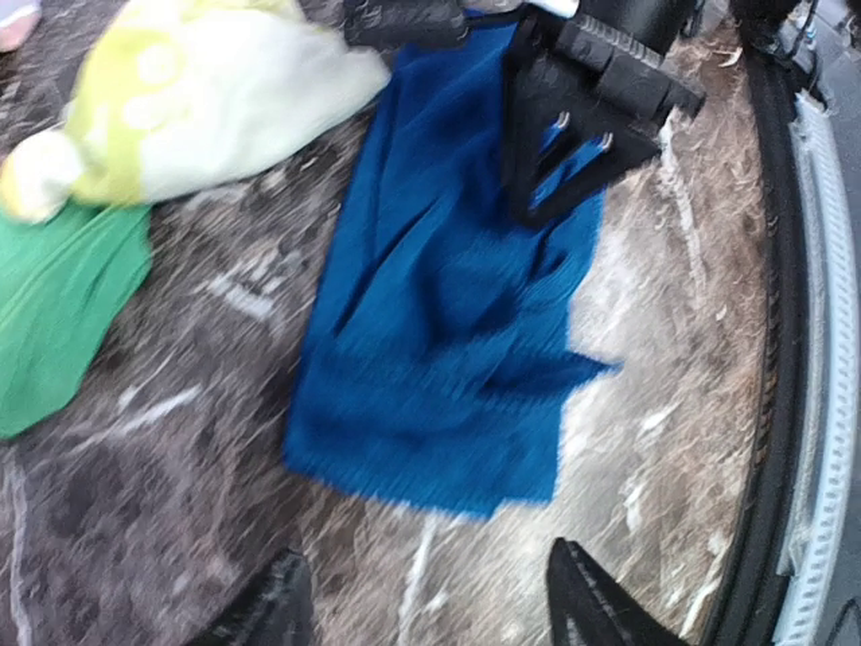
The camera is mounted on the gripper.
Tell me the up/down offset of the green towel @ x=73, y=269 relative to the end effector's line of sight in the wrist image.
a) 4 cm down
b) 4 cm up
b)
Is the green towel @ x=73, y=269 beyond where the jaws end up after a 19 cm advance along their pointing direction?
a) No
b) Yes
a)
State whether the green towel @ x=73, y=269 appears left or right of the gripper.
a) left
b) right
a)
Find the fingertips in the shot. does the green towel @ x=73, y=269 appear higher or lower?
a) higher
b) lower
a)
